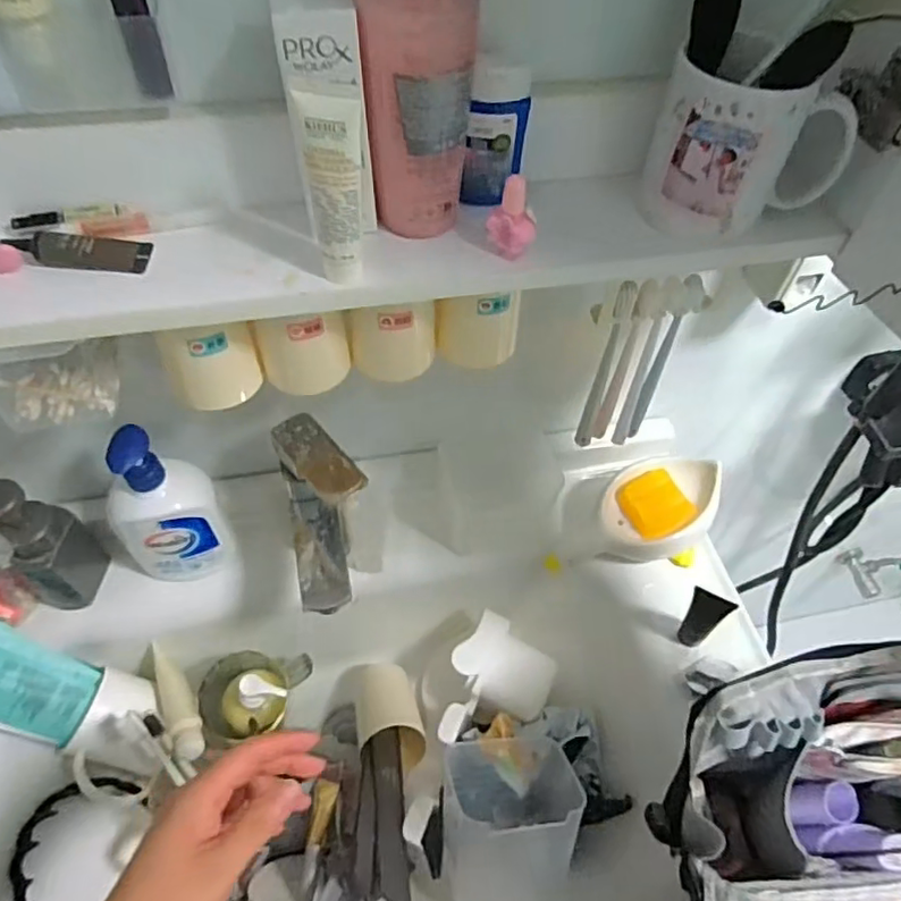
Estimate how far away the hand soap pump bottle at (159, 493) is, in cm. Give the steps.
Endpoints: (129, 423), (182, 581)
Actual size ~ 14.5 cm
Size in pixels = sqrt((182 - 129)**2 + (581 - 423)**2) = 167 px
Focal length ~ 650 px
Depth = focal length * actual size / size in pixels = 650 * 14.5 / 167 = 56.4 cm
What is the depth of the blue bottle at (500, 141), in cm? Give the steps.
Endpoints: (504, 61), (487, 207)
Actual size ~ 9.2 cm
Size in pixels = sqrt((504 - 487)**2 + (207 - 61)**2) = 147 px
Depth = focal length * actual size / size in pixels = 650 * 9.2 / 147 = 40.7 cm
